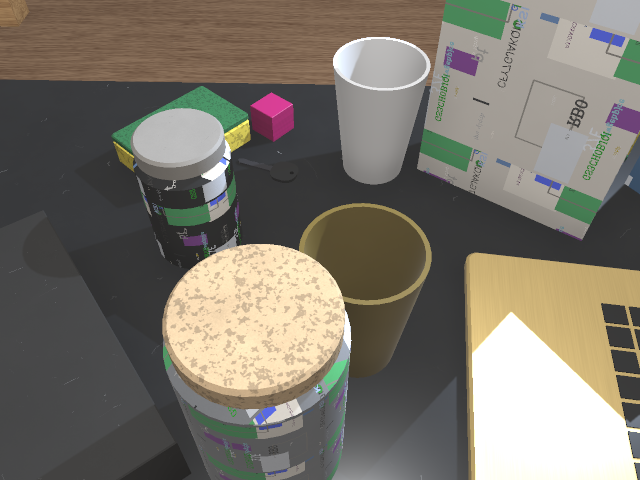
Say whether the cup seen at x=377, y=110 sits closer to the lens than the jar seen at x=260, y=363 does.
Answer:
no
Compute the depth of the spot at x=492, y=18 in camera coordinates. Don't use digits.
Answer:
thirty-nine centimetres
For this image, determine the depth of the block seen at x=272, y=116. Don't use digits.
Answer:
fifty-three centimetres
